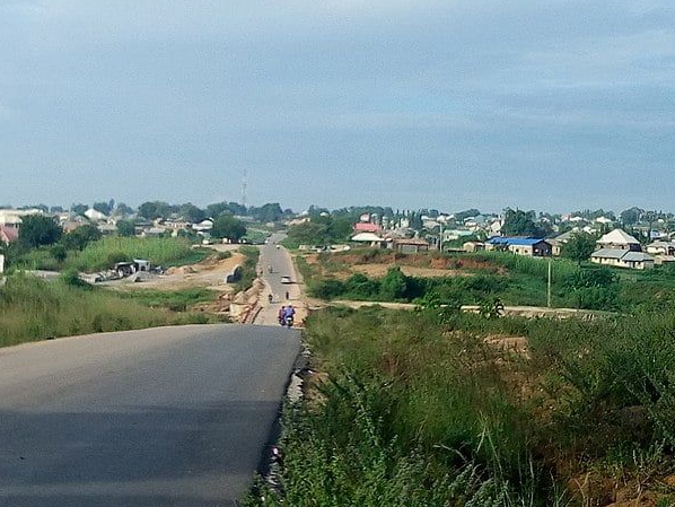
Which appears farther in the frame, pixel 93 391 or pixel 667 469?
pixel 93 391

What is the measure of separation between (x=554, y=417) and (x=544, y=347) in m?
2.22

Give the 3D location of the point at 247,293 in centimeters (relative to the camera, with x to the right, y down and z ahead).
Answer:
(-694, 305, 7961)

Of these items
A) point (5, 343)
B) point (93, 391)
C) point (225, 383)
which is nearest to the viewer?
point (93, 391)

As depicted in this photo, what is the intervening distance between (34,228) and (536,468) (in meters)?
69.6

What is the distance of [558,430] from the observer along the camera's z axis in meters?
10.1

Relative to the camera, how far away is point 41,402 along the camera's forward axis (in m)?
12.9

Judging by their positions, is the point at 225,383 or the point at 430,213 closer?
the point at 225,383

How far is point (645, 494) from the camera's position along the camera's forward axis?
28.9 feet

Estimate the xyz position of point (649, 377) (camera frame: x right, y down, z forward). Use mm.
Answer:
(2903, 1160, 9967)

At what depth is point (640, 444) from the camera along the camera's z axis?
9630 millimetres

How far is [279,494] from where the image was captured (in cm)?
942

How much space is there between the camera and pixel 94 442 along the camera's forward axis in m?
10.5

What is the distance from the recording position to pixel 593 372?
1055cm

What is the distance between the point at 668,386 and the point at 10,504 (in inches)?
235

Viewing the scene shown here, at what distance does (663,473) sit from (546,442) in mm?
1197

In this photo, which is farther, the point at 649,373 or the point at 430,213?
the point at 430,213

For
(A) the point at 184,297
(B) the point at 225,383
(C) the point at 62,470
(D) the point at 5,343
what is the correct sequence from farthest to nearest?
(A) the point at 184,297
(D) the point at 5,343
(B) the point at 225,383
(C) the point at 62,470

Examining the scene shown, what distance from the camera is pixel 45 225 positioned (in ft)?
253

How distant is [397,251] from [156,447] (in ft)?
66.0

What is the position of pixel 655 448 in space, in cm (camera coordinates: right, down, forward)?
(275, 170, 928)

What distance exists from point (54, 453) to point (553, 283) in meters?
10.0

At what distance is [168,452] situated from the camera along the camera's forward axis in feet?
34.6
